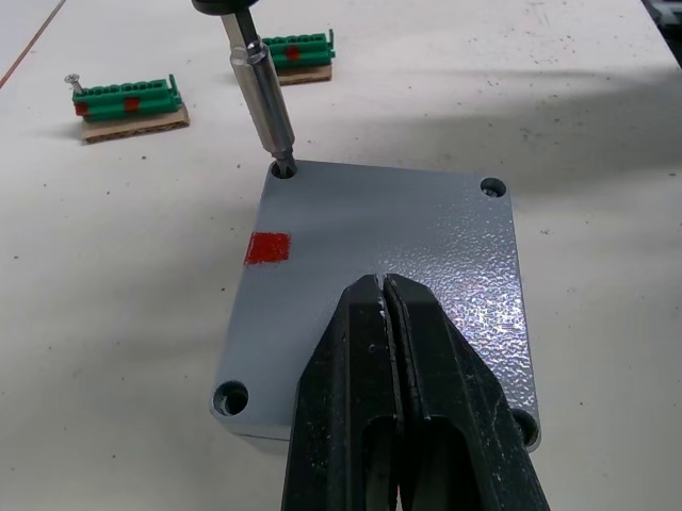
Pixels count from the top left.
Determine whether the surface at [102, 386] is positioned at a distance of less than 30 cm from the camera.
Yes
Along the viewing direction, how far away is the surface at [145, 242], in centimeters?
17.5
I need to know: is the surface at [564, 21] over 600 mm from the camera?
No
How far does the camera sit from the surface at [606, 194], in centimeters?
19.6
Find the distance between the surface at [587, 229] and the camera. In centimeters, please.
18.4
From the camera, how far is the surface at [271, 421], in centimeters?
8.6
